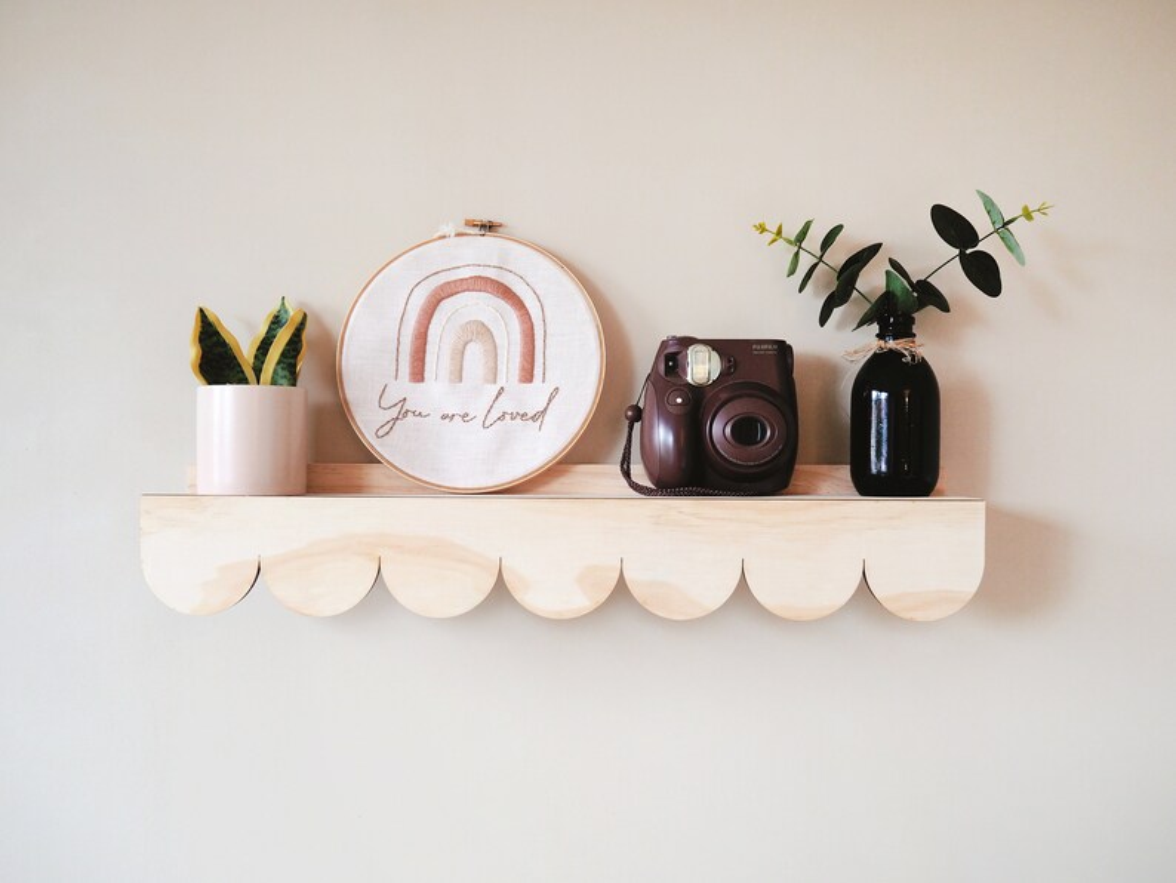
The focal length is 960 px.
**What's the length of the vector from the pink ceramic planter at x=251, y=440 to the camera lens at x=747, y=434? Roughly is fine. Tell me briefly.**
Estimated: 37 cm.

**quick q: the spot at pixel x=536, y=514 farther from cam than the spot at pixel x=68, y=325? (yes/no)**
No

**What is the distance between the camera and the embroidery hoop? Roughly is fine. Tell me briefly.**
Close to 78 cm.

